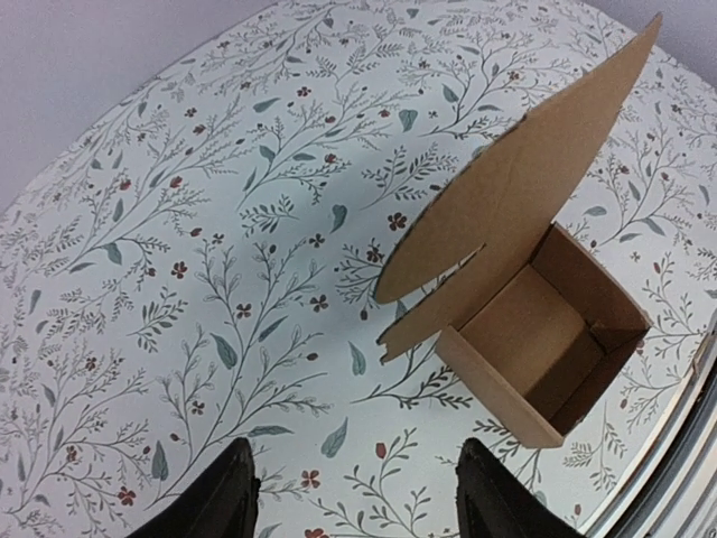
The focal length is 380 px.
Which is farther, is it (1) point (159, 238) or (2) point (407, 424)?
(1) point (159, 238)

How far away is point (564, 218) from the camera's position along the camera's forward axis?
30.0 centimetres

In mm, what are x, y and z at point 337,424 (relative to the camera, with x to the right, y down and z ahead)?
(-12, 114, 254)

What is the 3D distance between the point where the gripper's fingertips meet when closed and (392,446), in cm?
17.1

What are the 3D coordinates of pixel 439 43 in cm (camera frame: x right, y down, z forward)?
(10.5, -27.4, 41.6)

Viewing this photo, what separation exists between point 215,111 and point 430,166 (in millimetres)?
258

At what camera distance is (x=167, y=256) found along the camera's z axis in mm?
328

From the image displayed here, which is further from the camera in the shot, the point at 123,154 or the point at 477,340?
the point at 123,154

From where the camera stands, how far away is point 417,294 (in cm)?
28.8

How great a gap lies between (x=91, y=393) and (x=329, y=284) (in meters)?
0.24

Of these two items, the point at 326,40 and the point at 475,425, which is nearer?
the point at 475,425

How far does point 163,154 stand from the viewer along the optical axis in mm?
387

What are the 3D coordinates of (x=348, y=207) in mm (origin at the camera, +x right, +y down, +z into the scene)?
(-5, -47, 326)

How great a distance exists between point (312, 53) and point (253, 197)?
0.22m

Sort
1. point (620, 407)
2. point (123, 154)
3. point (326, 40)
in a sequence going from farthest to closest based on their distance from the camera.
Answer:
1. point (326, 40)
2. point (123, 154)
3. point (620, 407)

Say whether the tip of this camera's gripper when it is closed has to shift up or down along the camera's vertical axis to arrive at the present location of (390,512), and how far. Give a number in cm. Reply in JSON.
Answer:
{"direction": "down", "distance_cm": 11.9}

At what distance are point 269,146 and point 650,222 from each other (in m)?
0.39

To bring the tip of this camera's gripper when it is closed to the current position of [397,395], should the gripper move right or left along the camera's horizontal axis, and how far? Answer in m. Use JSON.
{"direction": "right", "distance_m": 0.029}

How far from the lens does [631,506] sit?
20.8 centimetres

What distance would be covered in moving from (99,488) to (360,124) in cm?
42.4

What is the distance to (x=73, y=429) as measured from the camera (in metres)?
0.27

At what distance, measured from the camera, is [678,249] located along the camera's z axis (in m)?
0.27

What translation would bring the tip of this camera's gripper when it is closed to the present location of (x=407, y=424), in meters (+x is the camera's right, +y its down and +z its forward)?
(0.036, 0.060, 0.156)

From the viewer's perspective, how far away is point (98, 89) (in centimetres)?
41.2

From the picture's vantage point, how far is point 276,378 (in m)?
0.27

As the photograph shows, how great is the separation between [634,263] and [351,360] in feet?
0.85

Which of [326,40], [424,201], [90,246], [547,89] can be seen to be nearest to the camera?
[424,201]
